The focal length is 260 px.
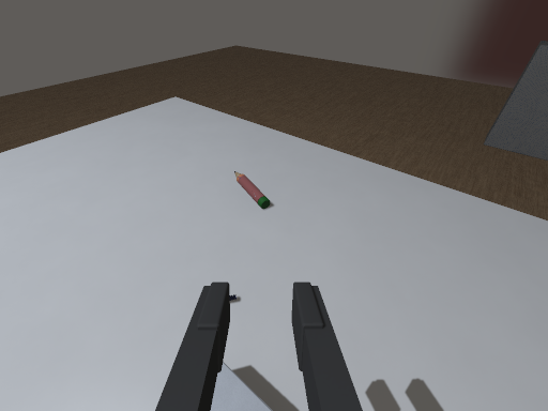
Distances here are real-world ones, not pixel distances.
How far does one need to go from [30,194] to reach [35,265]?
0.169m

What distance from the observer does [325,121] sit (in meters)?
2.493

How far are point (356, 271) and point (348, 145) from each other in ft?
6.552

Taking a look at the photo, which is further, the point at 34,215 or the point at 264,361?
the point at 34,215

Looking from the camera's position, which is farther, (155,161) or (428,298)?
(155,161)

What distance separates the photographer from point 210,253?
1.027ft

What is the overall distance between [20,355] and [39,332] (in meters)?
0.020

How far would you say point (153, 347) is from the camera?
0.764ft

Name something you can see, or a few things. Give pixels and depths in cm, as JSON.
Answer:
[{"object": "marker", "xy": [253, 191], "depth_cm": 38.0}]

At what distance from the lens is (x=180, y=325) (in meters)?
0.247

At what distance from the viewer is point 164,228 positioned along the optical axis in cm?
34.5

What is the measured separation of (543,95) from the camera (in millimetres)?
1772

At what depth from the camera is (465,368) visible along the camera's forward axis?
0.219m

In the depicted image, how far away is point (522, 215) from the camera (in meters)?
0.360

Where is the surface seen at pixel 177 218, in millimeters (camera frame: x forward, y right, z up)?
(359, -134, -19)

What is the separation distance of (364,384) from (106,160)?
52.0 cm

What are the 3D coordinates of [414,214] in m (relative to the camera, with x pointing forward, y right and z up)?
(0.362, 0.197, -0.013)
